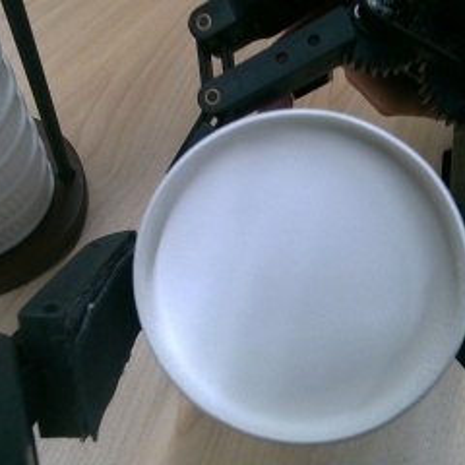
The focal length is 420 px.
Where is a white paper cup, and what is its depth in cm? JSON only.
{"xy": [305, 272], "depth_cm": 7.8}
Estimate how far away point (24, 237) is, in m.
0.19
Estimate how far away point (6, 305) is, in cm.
18.8
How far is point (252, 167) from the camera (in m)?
0.08
